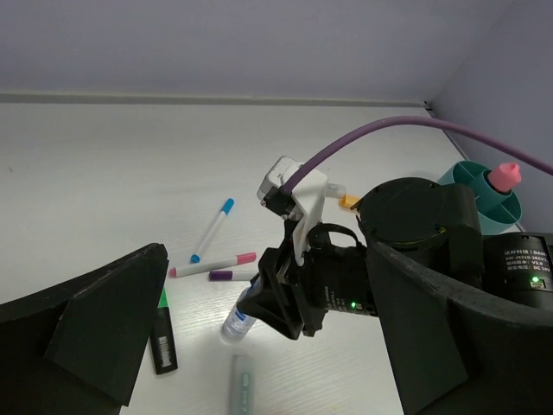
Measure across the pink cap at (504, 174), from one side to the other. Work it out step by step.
Actual size ≈ 4.2 cm
Edge pixels: (499, 166), (513, 187)
Size in the image = √((513 - 499)² + (187 - 166)²) = 25 px
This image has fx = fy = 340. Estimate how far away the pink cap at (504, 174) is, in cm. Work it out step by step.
Distance = focal length × actual size / size in the image = 340 × 4.2 / 25 = 57.1 cm
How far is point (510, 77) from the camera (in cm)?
78.0
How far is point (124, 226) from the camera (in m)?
0.461
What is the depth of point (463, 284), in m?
0.093
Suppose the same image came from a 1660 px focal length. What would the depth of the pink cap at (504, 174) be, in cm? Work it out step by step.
Distance = focal length × actual size / size in the image = 1660 × 4.2 / 25 = 278.9 cm
